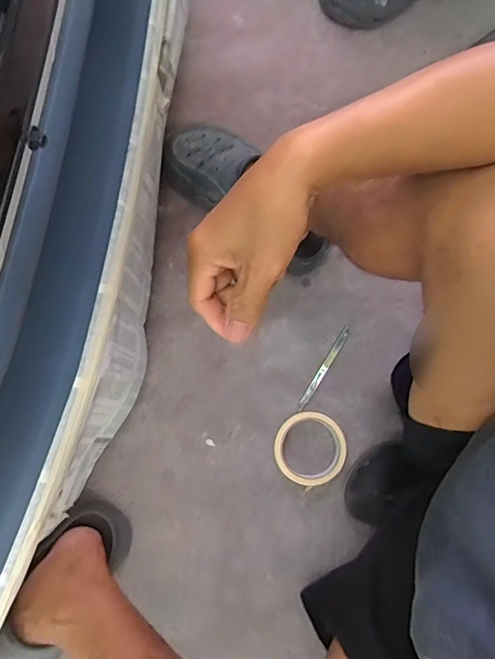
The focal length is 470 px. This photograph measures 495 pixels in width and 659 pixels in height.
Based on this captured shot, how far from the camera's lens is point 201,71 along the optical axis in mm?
773

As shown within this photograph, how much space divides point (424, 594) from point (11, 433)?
34.4 cm

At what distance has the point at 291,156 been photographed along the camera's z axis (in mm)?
301

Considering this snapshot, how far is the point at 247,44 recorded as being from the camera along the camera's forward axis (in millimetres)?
786

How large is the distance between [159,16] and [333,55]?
33.4 cm

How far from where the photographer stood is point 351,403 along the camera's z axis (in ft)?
2.228

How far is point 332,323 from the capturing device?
70.4cm

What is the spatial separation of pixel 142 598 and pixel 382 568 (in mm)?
317

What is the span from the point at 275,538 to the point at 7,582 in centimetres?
32.9

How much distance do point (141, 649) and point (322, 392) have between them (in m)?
0.375

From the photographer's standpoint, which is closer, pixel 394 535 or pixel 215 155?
pixel 394 535

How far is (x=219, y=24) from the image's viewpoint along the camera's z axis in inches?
31.08

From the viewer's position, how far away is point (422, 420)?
1.600ft

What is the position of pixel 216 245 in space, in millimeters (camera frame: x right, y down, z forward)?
(-21, -59, 331)

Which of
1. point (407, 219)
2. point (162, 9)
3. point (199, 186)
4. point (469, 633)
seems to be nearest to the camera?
point (469, 633)

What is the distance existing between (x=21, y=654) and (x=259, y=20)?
0.957 meters

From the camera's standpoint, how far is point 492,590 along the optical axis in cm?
30.9

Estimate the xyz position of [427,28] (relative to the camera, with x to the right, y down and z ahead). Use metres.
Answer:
(0.307, -0.514, 0.808)

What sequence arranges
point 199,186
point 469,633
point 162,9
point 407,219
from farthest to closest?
point 199,186
point 162,9
point 407,219
point 469,633

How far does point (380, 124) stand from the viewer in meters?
0.311

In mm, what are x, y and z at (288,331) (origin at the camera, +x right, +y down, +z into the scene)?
(60, 3, 697)

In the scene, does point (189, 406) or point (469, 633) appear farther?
point (189, 406)
